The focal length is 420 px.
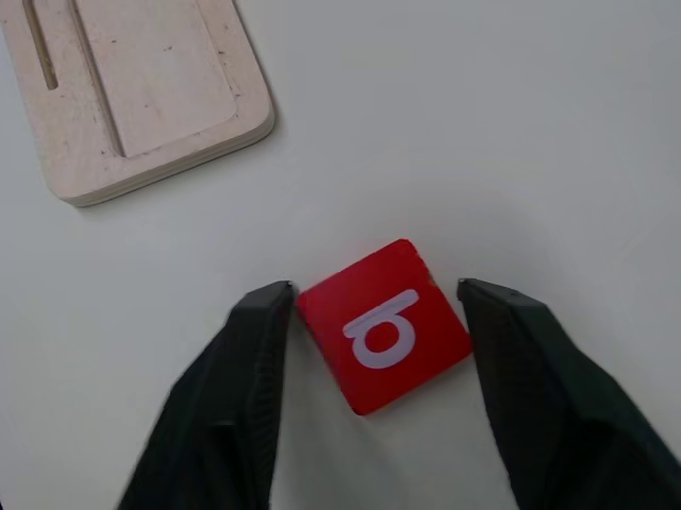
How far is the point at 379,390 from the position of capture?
95 millimetres

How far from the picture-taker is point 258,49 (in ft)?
0.397

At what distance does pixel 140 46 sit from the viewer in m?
0.118

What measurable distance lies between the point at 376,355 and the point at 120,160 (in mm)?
83

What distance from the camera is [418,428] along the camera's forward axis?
0.102m

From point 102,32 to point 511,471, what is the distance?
149mm

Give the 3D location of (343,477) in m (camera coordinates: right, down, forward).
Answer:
(0.002, 0.053, 0.099)

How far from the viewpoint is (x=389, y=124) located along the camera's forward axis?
0.119 metres

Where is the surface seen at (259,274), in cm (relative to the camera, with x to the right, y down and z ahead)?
(-2.0, 0.5, 11.1)

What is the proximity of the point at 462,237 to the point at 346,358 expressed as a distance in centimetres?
4.6

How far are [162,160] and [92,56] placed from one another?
1.53 inches

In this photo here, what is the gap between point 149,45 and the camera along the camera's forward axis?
0.118 m

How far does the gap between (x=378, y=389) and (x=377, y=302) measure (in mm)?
20

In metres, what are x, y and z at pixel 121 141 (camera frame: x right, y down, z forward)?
(-0.058, -0.031, 0.113)

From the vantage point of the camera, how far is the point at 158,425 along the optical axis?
0.063 m

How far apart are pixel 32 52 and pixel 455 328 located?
0.445 feet

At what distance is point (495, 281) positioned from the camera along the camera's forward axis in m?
0.110

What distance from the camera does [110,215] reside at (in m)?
0.115
